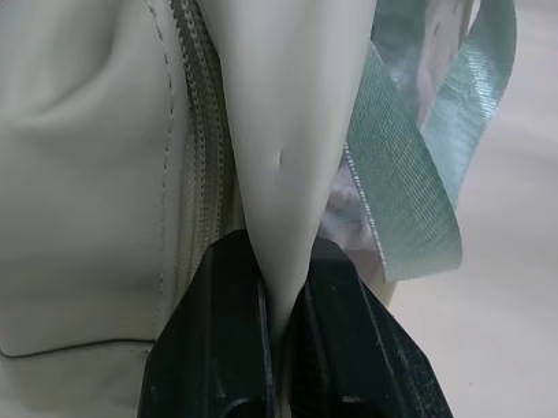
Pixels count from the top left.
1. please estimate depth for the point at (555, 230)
approximately 24.9 cm
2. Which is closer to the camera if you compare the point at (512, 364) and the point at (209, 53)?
the point at (209, 53)
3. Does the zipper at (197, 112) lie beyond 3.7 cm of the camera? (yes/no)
yes
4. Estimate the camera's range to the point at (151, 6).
approximately 8.7 cm
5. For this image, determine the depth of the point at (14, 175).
approximately 9.4 cm
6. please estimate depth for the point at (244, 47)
approximately 7.7 cm
